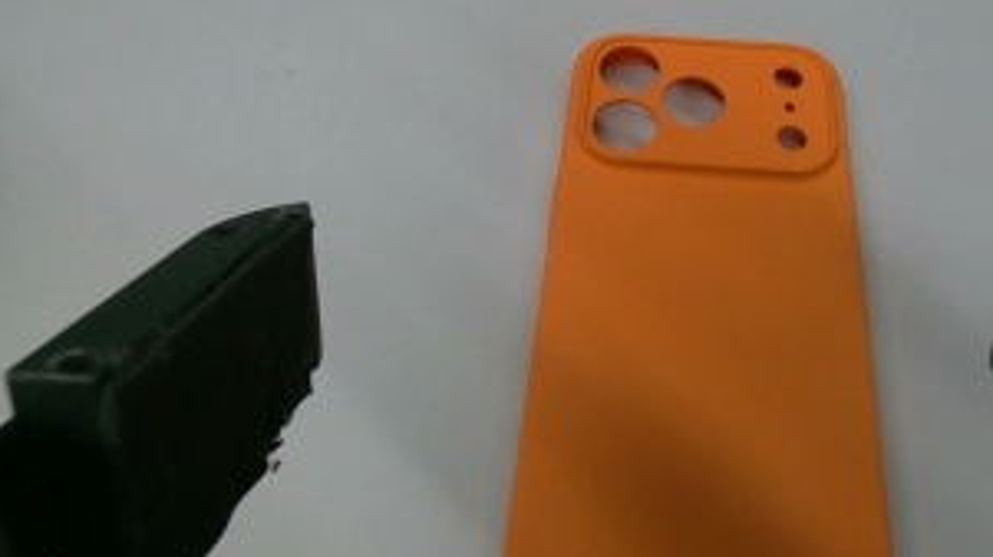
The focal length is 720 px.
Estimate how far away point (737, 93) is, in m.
0.19
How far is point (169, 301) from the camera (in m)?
0.07
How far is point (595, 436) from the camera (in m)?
0.15
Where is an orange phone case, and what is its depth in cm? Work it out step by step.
Position in the image: (701, 324)
Opposite edges: (542, 303), (865, 303)
Span in the image = 865 - 542 = 323 px
Real span ≈ 7.4 cm
Depth = focal length · real span / span in the image = 720 · 7.4 / 323 = 16.5 cm
